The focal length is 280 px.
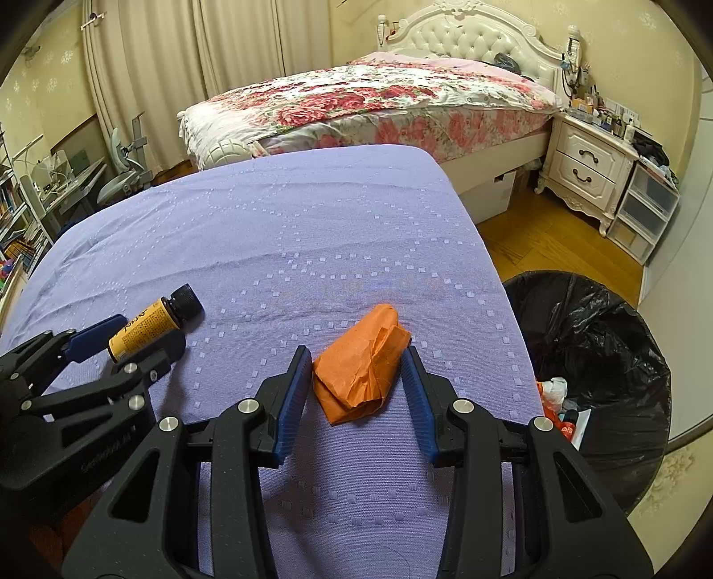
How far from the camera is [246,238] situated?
200 mm

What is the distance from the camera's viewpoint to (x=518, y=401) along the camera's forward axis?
0.340 feet

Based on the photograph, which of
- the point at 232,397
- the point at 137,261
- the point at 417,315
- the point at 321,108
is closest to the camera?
the point at 232,397

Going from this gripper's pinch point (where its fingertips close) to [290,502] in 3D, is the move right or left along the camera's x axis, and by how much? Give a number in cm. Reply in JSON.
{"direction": "left", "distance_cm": 2.9}

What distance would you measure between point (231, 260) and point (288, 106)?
1.613 ft

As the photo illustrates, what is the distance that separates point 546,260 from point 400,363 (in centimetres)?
123.0

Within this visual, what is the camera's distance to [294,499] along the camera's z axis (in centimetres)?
8.6

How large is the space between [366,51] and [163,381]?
3288mm

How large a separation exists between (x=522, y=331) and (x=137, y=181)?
242.1cm

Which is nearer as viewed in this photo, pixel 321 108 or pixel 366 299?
pixel 366 299

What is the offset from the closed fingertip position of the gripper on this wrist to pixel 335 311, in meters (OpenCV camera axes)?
(-0.013, -0.023, 0.019)

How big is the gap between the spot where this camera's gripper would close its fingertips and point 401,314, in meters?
0.034

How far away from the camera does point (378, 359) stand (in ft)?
0.373

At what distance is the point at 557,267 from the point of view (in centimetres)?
98.5

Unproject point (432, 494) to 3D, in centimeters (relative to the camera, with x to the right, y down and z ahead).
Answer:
(3.0, 8.2, 8.4)

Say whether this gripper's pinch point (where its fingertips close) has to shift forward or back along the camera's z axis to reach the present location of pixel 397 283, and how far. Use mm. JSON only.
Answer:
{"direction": "forward", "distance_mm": 28}

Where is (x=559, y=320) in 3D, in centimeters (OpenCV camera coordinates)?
(22.6, 3.7, 24.6)

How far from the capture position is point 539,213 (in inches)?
49.14

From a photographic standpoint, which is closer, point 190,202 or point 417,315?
point 417,315

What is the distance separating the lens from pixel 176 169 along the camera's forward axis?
7.009 feet

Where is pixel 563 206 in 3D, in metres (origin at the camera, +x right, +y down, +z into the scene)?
(1.275, -0.500, 1.292)

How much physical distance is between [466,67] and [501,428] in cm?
189.1

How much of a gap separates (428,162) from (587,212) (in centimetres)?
156.0

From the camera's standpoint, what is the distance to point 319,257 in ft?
0.580

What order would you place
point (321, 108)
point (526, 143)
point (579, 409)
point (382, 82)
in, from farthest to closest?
point (526, 143), point (382, 82), point (321, 108), point (579, 409)

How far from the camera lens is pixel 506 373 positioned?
11.4 cm
